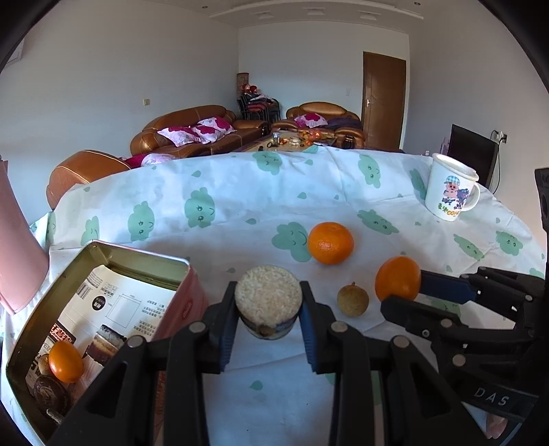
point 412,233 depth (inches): 9.4
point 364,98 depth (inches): 121.0
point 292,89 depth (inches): 133.6
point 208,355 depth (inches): 2.7
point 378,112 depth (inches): 123.9
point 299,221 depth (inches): 10.6
